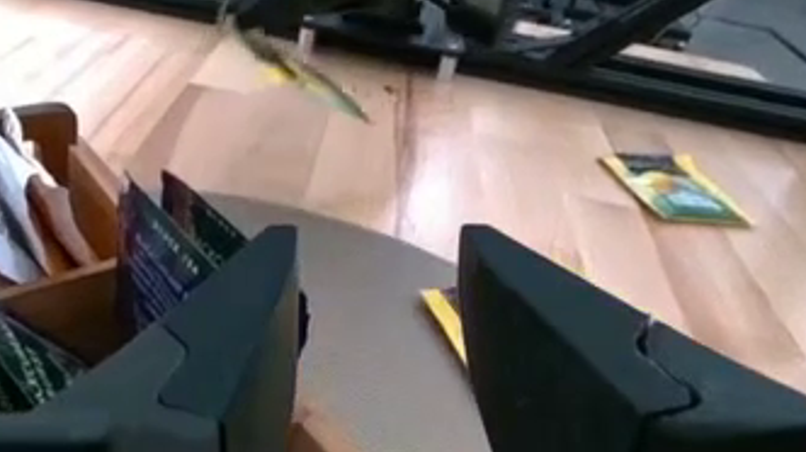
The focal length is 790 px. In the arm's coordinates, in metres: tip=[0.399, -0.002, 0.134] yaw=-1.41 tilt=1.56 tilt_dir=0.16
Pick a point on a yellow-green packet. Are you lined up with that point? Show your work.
Yellow-green packet: at (668, 183)
Going straight down, the gripper lands: below the picture
Gap right in the picture ≈ 0.228 m
Gap up in the picture ≈ 0.334 m
Picture right, in the arm's axes = (cos(yaw), sin(yaw)) = (cos(-1.41), sin(-1.41)) = (0.160, -0.987)
Picture up, in the arm's axes = (-sin(yaw), cos(yaw)) = (0.987, 0.160)
Move = gap right * picture right + gap up * picture up = 0.228 * (0.160, -0.987) + 0.334 * (0.987, 0.160) = (0.366, -0.172) m
Target = tip + move = (0.399, -0.002) + (0.366, -0.172) = (0.765, -0.174) m
Distance to move = sqrt(0.366^2 + (-0.172)^2) = 0.404 m
Lined up (within 0.02 m)? 0.404 >= 0.02, so no
